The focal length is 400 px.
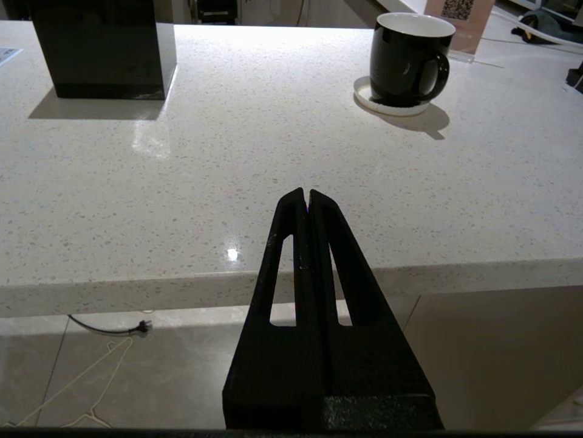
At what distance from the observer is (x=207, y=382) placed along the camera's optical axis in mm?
1079

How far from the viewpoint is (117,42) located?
42.6 cm

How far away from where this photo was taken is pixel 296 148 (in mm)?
421

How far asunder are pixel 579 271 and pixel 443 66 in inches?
9.73

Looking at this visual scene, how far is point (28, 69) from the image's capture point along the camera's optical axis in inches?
20.52

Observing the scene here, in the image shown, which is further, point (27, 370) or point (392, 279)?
point (27, 370)

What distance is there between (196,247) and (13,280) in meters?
0.129

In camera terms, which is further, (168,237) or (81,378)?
(81,378)

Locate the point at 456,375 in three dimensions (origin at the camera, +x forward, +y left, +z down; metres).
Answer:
(0.840, -0.348, 0.332)

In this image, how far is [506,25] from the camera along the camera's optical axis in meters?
0.836

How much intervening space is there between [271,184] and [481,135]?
0.274 m

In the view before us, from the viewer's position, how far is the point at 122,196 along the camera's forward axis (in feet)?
1.114

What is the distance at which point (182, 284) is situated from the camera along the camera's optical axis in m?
0.283

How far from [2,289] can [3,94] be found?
322mm

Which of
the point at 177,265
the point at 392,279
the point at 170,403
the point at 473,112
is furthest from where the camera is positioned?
the point at 170,403

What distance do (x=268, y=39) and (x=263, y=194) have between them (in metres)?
0.432

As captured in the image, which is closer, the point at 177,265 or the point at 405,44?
the point at 177,265

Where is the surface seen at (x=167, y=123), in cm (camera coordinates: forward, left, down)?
(44.0, 14.1, -10.8)

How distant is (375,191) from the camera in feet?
1.233

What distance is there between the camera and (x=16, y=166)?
1.178 feet

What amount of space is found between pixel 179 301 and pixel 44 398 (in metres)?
0.988

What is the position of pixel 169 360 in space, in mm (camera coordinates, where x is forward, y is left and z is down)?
(1111, 355, 410)

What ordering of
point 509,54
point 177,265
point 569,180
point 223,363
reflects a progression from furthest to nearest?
point 223,363, point 509,54, point 569,180, point 177,265
